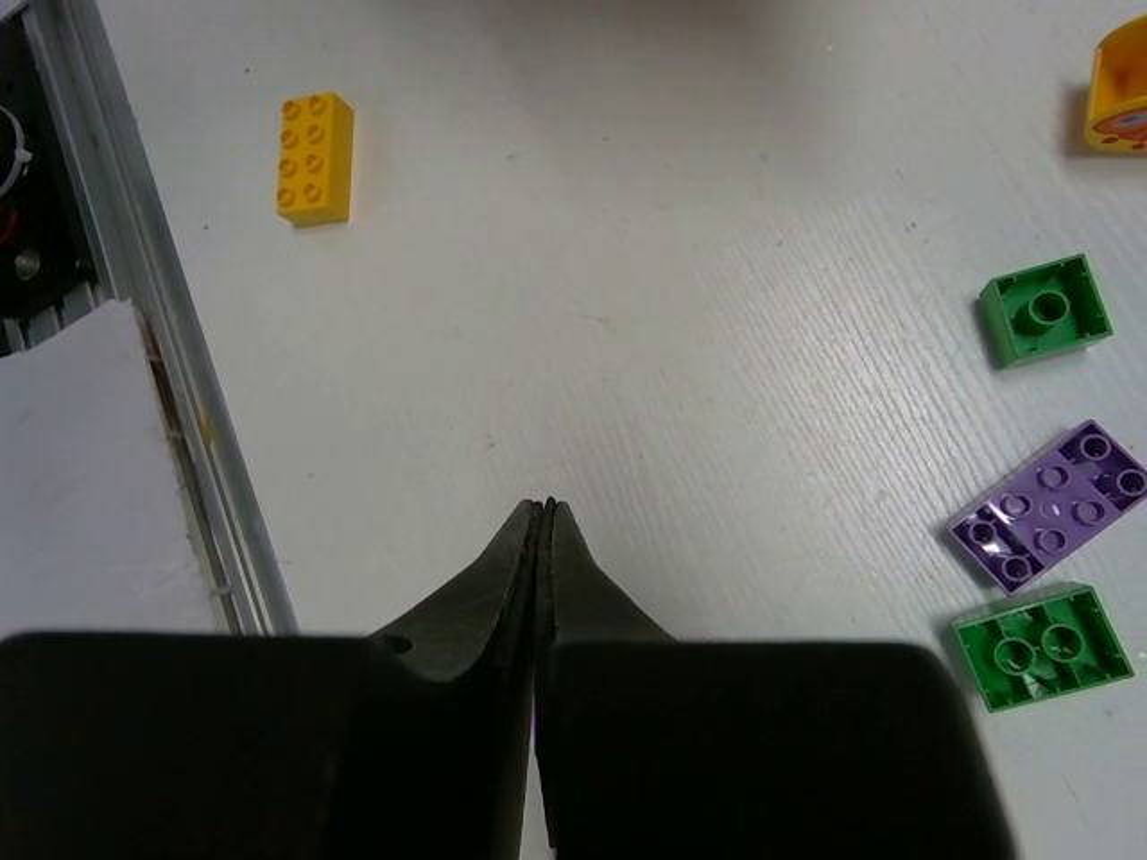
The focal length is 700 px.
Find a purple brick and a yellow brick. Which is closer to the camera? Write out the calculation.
Purple brick: pixel (1054, 504), depth ≈ 24.8 cm
Yellow brick: pixel (316, 158), depth ≈ 36.2 cm
Comparison: 24.8 < 36.2
Answer: purple brick
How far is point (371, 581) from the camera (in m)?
0.347
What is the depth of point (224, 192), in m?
0.403
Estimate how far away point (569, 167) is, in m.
0.340
